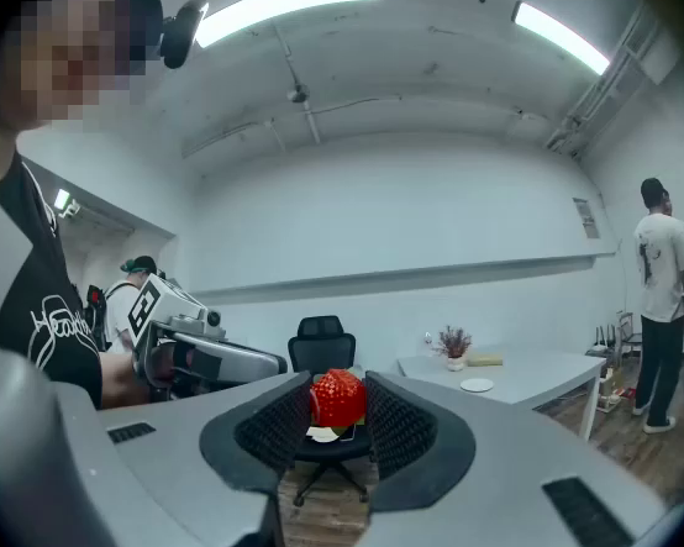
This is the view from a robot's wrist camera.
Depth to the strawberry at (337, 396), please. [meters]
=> Roughly 0.096 meters.
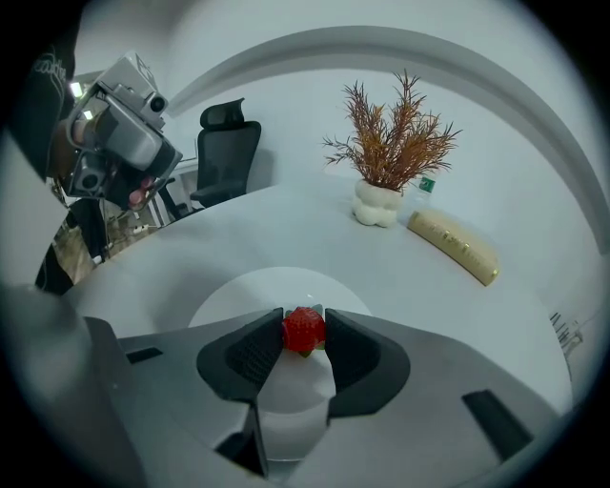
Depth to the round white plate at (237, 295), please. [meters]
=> Roughly 0.120 meters.
